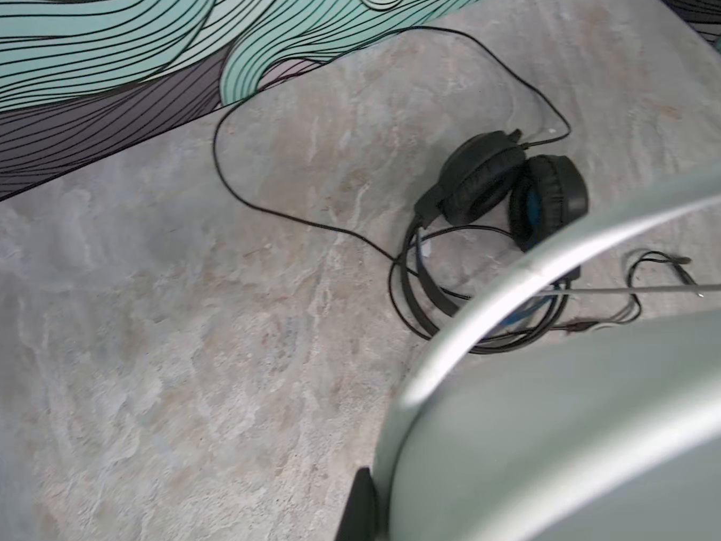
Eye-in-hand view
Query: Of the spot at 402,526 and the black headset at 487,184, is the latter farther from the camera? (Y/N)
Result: Y
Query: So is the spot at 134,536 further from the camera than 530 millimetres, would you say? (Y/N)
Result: N
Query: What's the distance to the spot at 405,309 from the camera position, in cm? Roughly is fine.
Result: 41 centimetres
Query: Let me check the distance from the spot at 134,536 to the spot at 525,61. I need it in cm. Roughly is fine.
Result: 73 centimetres
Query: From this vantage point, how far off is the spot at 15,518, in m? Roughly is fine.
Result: 0.35 metres
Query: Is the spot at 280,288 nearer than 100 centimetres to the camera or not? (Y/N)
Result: Y
